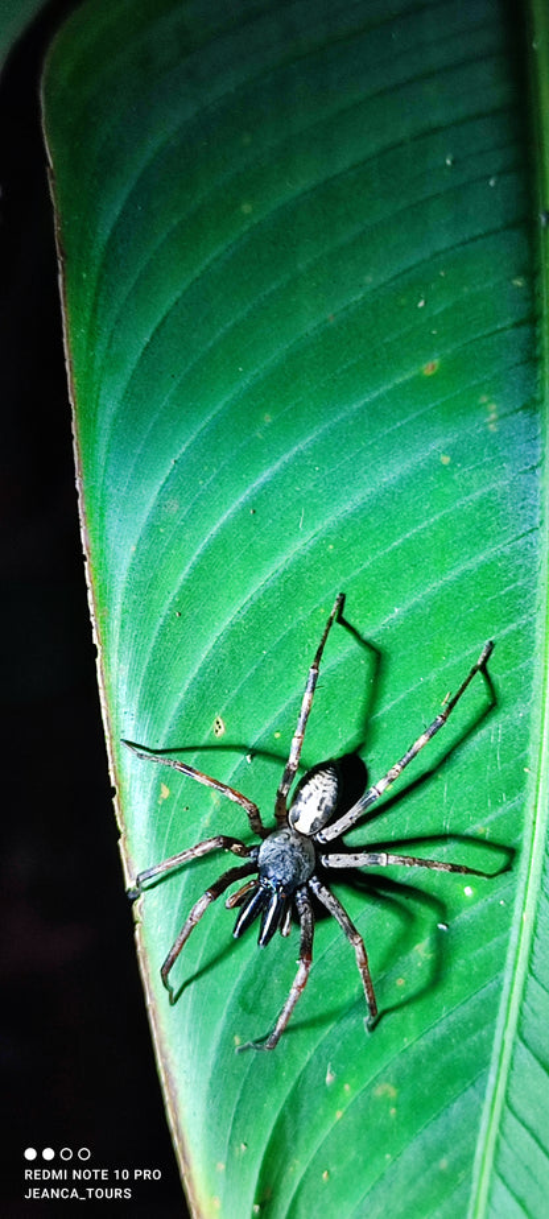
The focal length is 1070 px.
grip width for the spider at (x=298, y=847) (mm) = 62
